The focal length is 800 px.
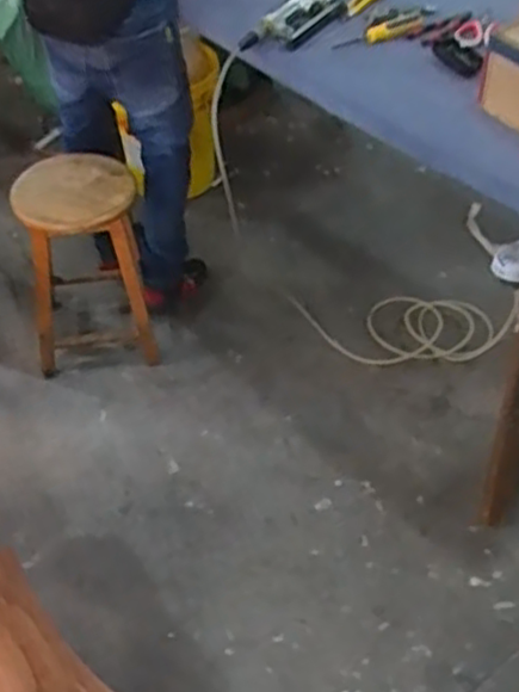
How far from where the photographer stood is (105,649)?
1477 mm

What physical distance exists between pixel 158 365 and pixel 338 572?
2.304 ft

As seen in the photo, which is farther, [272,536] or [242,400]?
[242,400]

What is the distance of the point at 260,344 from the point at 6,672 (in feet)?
3.926

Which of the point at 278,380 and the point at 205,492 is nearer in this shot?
the point at 205,492

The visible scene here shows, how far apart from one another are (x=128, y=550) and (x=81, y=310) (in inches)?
29.53

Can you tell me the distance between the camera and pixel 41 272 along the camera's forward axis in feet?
5.744

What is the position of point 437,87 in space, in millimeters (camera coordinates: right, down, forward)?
(316, -457, 1484)

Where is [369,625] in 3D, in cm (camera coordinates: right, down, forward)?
(21.1, 53.7, 149.6)

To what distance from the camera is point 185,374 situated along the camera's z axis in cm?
196.7

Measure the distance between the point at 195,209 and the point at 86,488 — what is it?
903 millimetres

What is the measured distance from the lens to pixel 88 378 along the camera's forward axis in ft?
6.374

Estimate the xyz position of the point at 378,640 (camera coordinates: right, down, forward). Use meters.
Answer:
(0.227, 0.557, 1.475)

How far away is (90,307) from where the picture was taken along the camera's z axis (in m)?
2.119

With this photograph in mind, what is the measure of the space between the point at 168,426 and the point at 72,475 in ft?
0.820

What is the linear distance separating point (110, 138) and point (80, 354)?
2.266 feet

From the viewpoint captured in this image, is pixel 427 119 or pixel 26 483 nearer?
pixel 427 119

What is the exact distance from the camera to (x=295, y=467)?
1.755 meters

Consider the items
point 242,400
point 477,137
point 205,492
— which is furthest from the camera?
point 242,400

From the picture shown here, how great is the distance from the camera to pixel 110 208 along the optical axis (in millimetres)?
1704

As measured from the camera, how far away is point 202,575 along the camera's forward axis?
1.574 m

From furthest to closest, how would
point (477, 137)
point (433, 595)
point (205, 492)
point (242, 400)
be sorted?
point (242, 400)
point (205, 492)
point (433, 595)
point (477, 137)

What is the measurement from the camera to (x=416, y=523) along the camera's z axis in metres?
1.643
